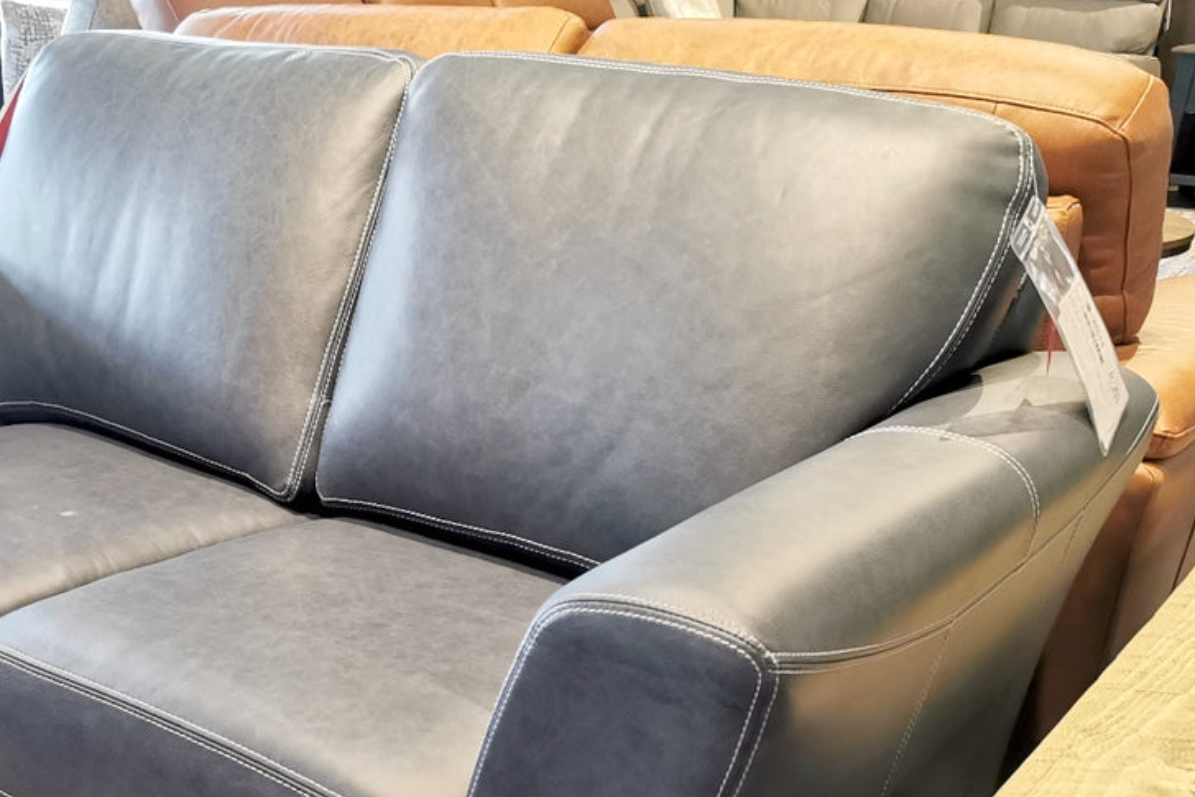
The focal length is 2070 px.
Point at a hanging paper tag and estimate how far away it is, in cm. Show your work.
Pixel: (1074, 317)
Opposite edges: (1026, 206), (1116, 434)
Apparent size = √((1116 − 1026)² + (434 − 206)²) = 245 px
True size ≈ 18.2 cm
Depth = focal length × true size / apparent size = 2070 × 18.2 / 245 = 153.8 cm
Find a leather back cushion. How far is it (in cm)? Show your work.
Pixel: (655, 294)
Opposite edges: (341, 388), (1039, 176)
Apparent size = √((1039 − 341)² + (388 − 176)²) = 729 px
True size ≈ 58.8 cm
Depth = focal length × true size / apparent size = 2070 × 58.8 / 729 = 167.0 cm
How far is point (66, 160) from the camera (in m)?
2.085
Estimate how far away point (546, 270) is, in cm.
171.6
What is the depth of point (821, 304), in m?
1.591
